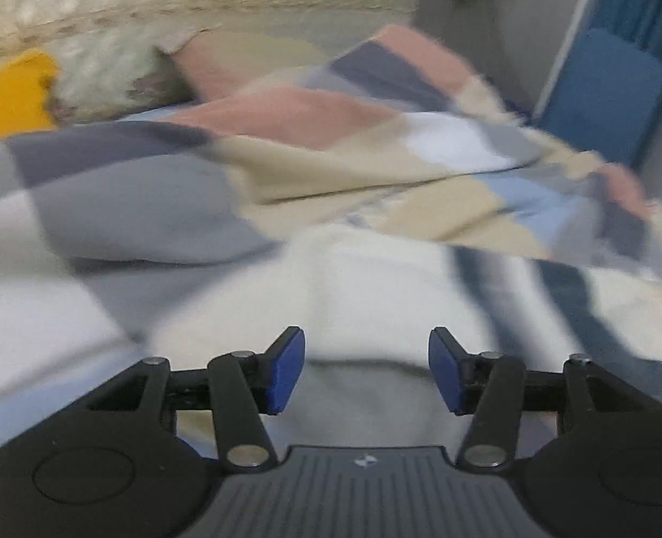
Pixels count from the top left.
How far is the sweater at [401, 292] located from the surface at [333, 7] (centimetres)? 79.8
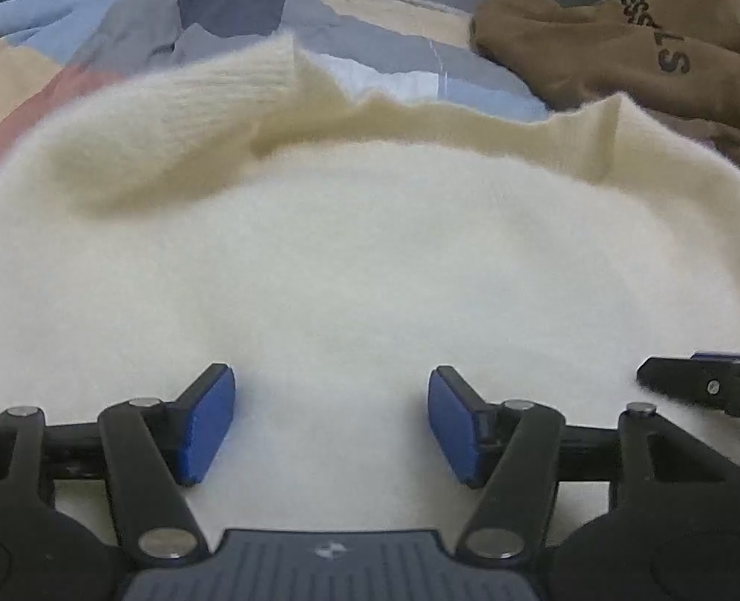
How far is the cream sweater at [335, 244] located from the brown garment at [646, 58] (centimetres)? 49.7
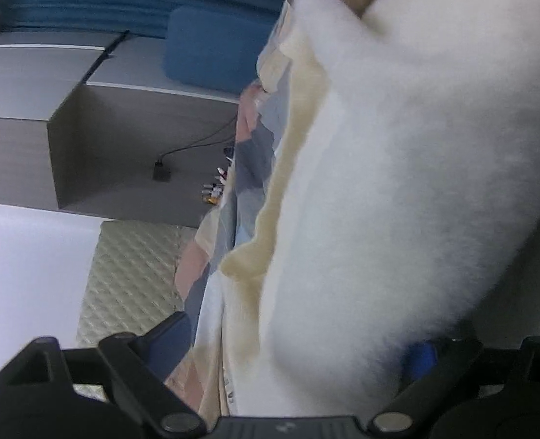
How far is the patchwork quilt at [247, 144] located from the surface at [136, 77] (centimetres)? 108.3
